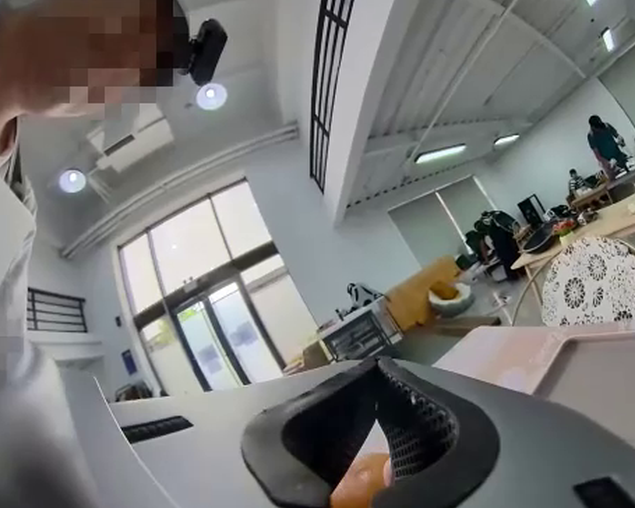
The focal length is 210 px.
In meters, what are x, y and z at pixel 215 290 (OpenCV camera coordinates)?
(-1.877, 0.656, 3.834)

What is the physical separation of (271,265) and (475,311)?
11.853ft

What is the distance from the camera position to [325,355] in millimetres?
2916

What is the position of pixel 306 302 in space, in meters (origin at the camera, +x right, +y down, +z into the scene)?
(-0.210, 0.839, 3.704)

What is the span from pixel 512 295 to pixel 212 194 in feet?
18.66

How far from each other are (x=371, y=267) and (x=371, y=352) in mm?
1790

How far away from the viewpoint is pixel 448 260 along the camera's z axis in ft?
12.49

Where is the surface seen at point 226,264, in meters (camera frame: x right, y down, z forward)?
(-1.684, 0.187, 3.936)

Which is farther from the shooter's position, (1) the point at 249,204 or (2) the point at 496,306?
(1) the point at 249,204

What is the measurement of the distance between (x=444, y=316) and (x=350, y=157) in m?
3.04

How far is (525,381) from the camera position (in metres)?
0.23

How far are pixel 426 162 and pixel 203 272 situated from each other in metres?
4.71

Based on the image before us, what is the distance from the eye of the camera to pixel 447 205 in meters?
4.37

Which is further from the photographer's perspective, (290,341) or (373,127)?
(290,341)

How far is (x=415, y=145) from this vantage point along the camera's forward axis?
243.4 cm

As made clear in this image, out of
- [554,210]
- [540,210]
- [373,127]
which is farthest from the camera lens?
[540,210]

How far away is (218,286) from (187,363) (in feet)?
5.02

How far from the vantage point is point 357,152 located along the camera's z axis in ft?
6.94

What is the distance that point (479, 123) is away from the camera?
2562 mm

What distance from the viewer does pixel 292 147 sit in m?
4.33

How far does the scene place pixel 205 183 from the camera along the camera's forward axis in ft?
13.29

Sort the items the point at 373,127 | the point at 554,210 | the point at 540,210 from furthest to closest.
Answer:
the point at 540,210 > the point at 373,127 > the point at 554,210
